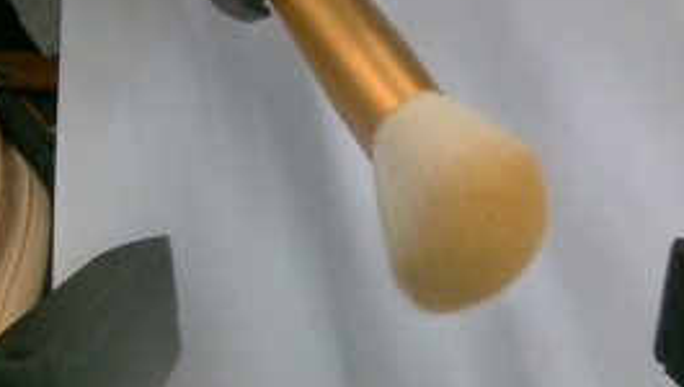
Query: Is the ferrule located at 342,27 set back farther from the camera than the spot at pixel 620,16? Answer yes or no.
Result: No.
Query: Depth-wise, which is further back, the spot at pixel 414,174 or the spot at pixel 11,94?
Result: spot at pixel 11,94
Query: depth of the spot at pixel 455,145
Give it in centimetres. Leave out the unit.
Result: 9
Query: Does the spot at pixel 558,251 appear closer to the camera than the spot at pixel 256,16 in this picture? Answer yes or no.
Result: No.
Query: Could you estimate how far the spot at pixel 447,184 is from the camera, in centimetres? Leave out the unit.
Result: 9
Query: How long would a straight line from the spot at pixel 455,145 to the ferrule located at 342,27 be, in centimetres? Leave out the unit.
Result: 3
